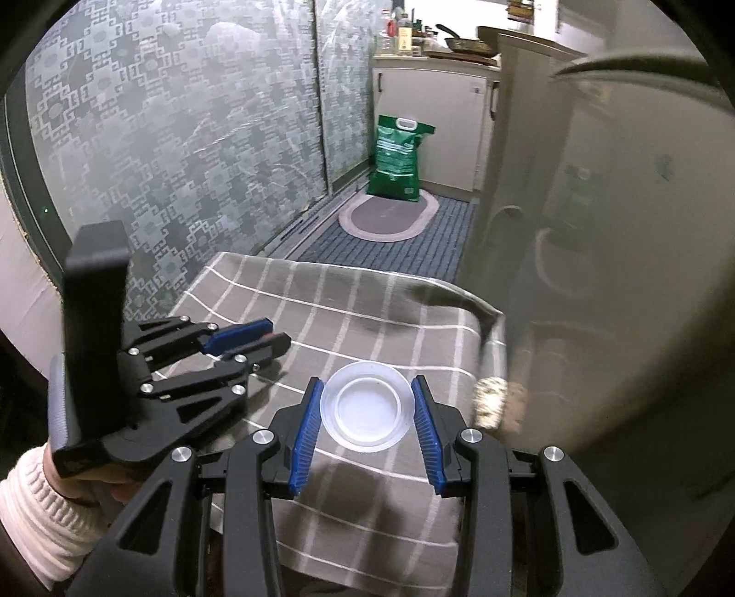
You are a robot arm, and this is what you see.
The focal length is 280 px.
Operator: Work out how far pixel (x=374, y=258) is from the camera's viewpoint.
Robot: I'd estimate 100.6 centimetres.
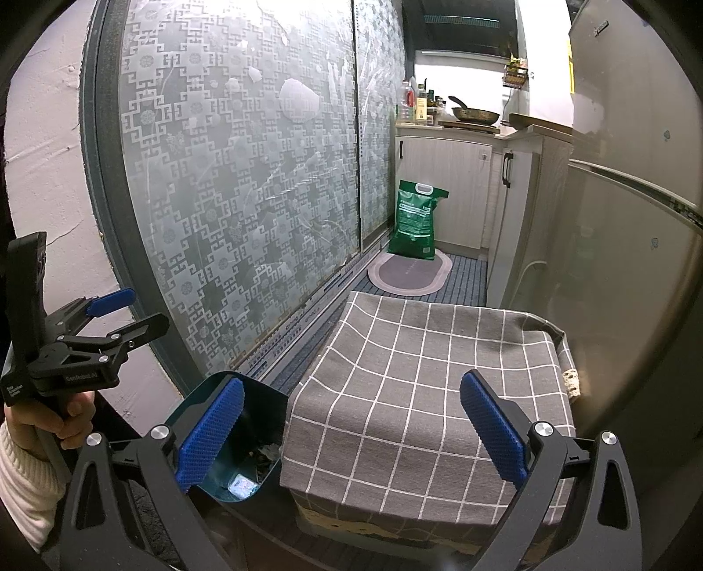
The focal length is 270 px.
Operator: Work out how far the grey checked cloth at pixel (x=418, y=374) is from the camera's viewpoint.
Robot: I'd estimate 26.9 centimetres.
